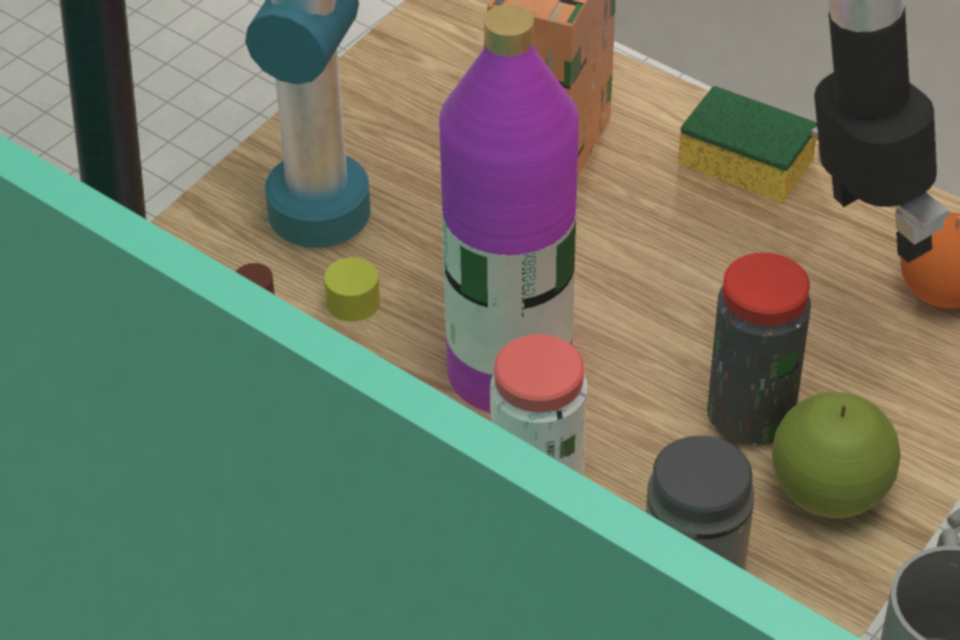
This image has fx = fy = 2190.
narrower than 0.03 m, the sponge at <747, 143>? (yes/no)
no

real length of the sponge at <747, 143>, in m? Leave out the unit.
0.10

Using depth, how far is the bottle at <506, 203> from the jar at <542, 397>, in m? Leave out the unit.
0.12

What depth would a depth sensor at the camera report for the bottle, in m? Leave out the unit.
1.37

